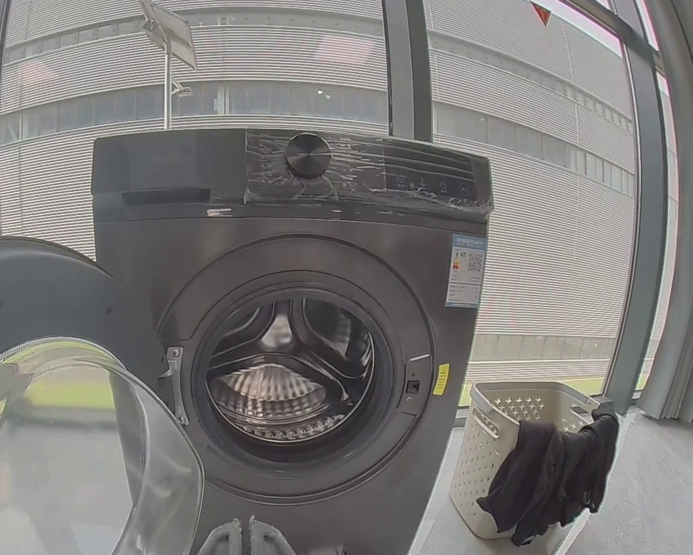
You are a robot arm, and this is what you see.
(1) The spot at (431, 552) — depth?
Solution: 65.8 cm.
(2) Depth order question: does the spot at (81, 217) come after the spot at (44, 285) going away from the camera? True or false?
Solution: True.
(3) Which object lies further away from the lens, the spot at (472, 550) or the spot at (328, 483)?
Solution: The spot at (472, 550).
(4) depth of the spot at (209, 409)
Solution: 44.2 cm.
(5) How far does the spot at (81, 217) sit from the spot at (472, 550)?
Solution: 151.0 cm.
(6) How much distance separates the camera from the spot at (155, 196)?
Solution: 38.4 cm.
